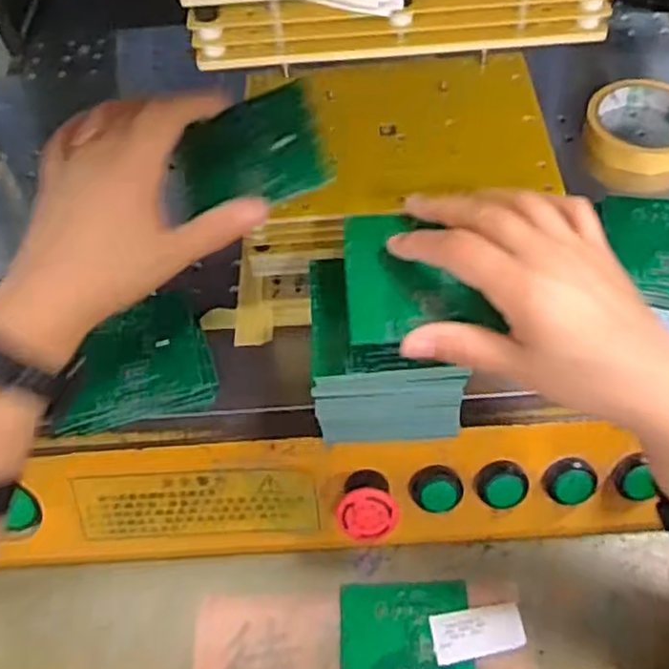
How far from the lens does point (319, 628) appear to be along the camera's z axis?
448 mm

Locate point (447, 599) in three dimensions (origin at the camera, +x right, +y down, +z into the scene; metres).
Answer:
(0.073, 0.171, 0.451)

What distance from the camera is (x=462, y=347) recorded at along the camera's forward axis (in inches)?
12.92

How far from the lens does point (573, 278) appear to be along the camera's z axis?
31.8 cm

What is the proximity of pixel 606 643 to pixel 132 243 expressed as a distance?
14.33 inches

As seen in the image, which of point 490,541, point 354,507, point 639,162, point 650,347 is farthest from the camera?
point 639,162

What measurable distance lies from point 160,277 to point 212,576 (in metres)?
0.218

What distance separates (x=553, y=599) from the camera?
17.51 inches

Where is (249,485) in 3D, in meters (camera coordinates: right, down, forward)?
(-0.054, 0.096, 0.449)

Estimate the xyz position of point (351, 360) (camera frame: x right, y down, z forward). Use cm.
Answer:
(0.9, 1.4, 37.6)

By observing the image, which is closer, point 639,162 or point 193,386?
point 193,386

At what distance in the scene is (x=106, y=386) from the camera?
45.3 cm

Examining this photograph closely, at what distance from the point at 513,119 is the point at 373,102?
9.4 centimetres

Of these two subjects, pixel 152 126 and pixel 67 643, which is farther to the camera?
pixel 67 643

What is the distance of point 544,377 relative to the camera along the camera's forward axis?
0.323m

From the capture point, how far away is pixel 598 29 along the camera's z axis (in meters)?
0.337

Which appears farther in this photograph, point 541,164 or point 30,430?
point 541,164

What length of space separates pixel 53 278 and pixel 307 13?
0.172 metres

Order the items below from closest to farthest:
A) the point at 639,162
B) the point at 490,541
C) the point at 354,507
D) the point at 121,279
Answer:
the point at 121,279, the point at 354,507, the point at 490,541, the point at 639,162

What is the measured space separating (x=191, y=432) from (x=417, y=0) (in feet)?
0.912

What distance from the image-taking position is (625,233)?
49.8 centimetres

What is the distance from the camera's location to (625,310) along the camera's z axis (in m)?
0.316

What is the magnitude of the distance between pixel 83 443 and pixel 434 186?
272 mm
